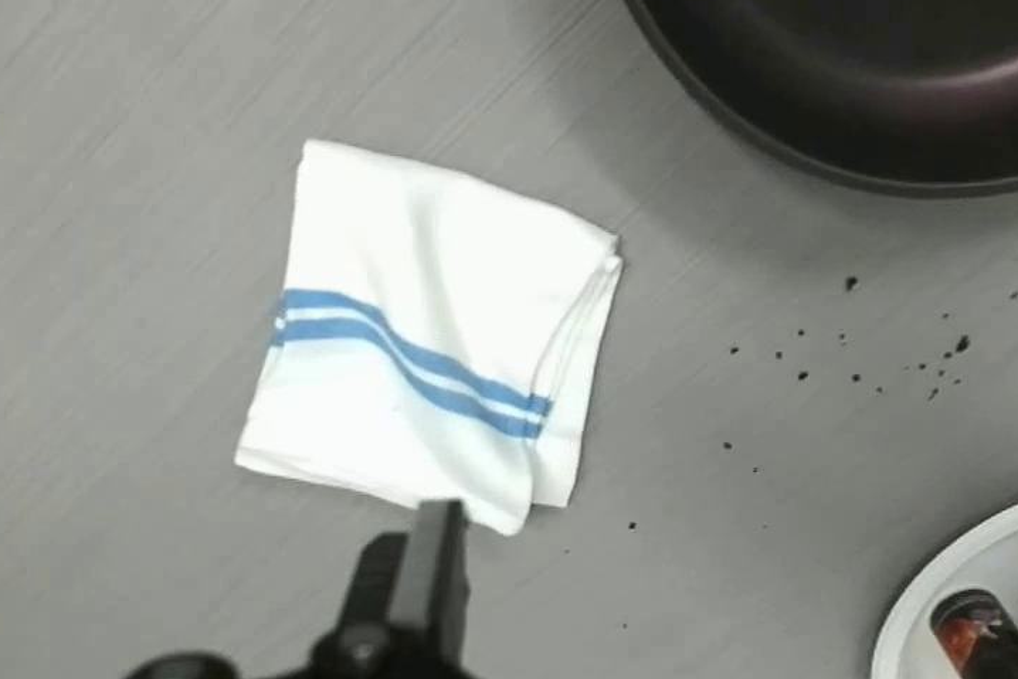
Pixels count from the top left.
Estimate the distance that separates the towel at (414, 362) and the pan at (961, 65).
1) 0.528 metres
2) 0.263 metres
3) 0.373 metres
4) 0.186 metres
2) 0.263 metres
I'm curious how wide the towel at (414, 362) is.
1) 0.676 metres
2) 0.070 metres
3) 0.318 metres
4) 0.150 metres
4) 0.150 metres
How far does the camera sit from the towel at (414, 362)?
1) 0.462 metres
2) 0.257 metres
1) 0.462 metres
